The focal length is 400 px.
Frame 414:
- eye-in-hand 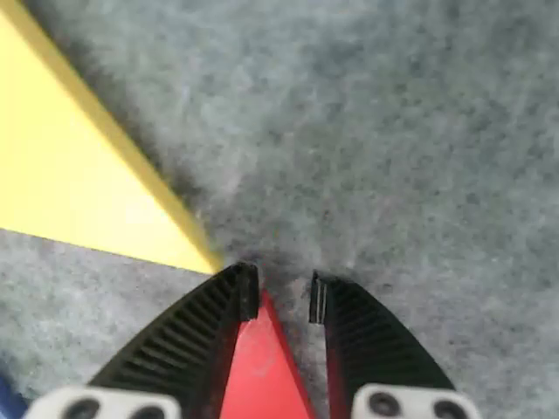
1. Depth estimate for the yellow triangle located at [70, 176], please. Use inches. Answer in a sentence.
Seen from the camera, the yellow triangle located at [70, 176] lies at a depth of 4.2 inches.
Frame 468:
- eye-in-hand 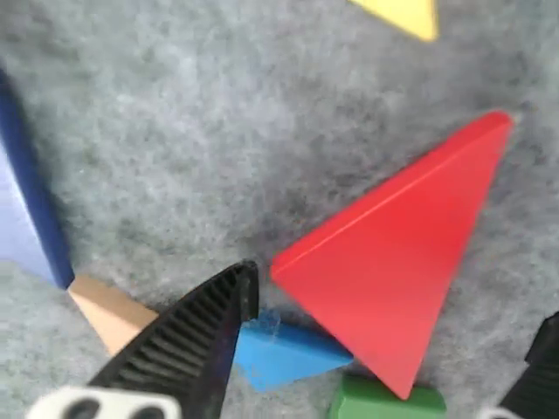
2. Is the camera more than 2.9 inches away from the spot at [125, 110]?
Yep.
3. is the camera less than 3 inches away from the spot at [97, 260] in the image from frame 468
Nope.
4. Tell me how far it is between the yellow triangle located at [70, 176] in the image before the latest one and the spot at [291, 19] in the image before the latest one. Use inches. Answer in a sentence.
The spot at [291, 19] in the image before the latest one lies at a distance from the yellow triangle located at [70, 176] in the image before the latest one of about 2.8 inches.
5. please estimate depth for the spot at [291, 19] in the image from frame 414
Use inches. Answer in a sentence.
The photo places the spot at [291, 19] in the image from frame 414 at a depth of 3.5 inches.
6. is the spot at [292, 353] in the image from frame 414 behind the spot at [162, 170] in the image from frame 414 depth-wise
Yep.
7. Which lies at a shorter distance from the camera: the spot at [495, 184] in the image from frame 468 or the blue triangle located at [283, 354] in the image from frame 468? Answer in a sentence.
For the spot at [495, 184] in the image from frame 468 versus the blue triangle located at [283, 354] in the image from frame 468, closer to the camera is the spot at [495, 184] in the image from frame 468.
